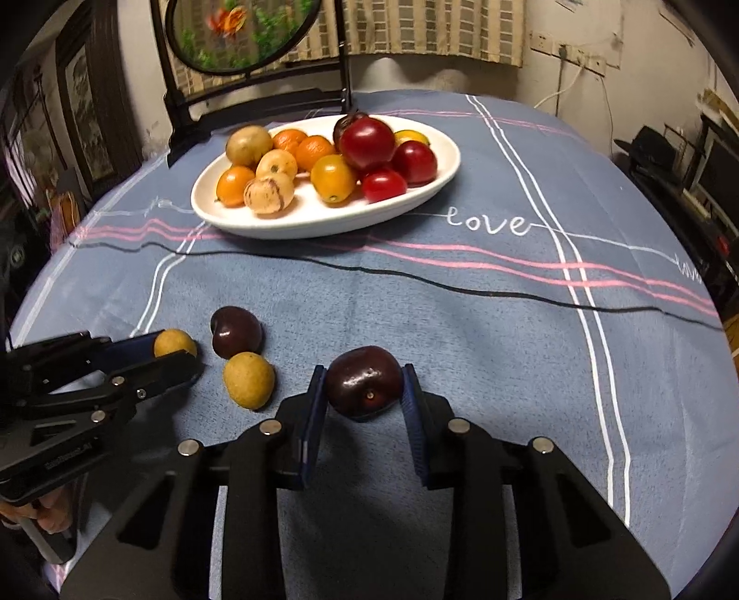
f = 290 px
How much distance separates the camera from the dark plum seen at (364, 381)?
Around 10.5 centimetres

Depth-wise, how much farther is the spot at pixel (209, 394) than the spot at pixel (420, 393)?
Around 3.5 centimetres

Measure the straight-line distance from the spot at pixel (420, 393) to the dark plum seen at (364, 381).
Around 2.2 centimetres

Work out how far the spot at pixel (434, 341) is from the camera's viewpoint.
Around 14.2 centimetres

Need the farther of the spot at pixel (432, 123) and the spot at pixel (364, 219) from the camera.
The spot at pixel (432, 123)

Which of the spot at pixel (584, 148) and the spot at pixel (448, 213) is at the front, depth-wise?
The spot at pixel (448, 213)

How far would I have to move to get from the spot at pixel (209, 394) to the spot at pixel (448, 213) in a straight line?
Around 20.5 centimetres

